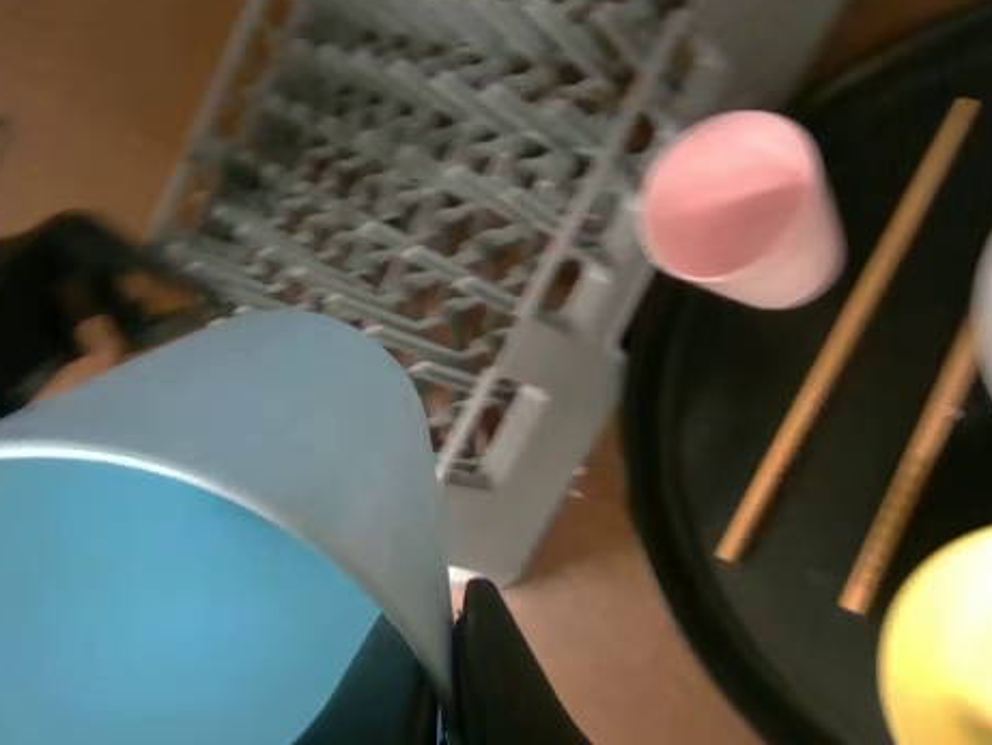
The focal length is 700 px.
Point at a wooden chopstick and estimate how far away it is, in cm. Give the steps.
Position in the image: (956, 123)
Edges: (725, 558), (970, 100)
Span in pixels = √((970 - 725)² + (558 - 100)²) = 519 px
Physical span ≈ 24.2 cm
Distance = focal length · physical span / span in pixels = 700 · 24.2 / 519 = 32.6 cm
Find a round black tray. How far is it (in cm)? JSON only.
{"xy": [721, 354], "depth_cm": 37.2}
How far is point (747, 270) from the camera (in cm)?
28.8
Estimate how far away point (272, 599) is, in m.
0.131
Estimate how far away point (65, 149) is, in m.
0.799
